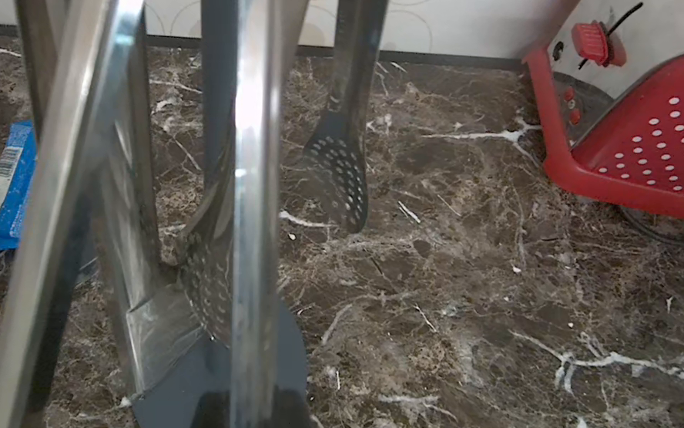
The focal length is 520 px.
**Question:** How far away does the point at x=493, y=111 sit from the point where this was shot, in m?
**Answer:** 0.611 m.

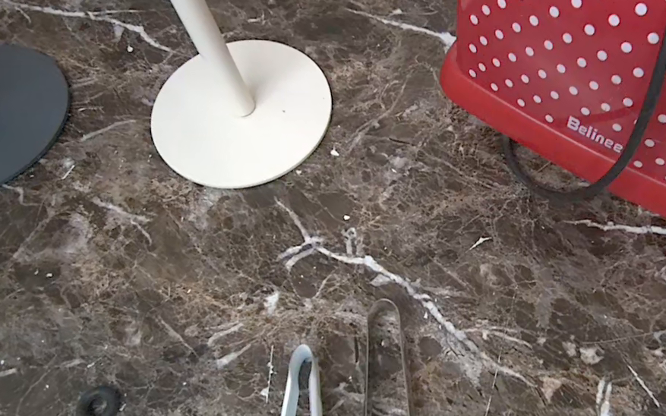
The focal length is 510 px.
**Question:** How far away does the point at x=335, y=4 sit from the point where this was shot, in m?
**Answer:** 0.508 m.

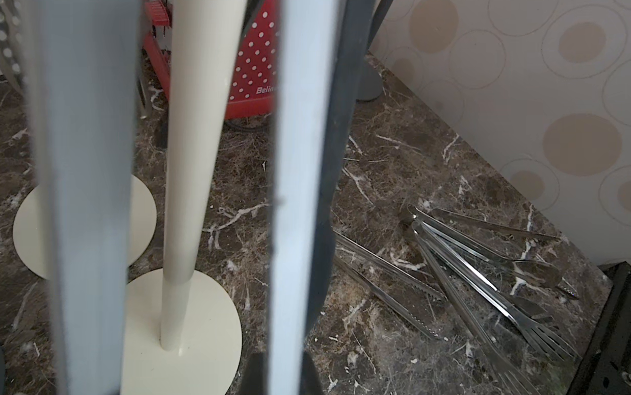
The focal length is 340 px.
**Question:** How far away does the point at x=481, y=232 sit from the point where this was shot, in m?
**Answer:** 0.574 m.

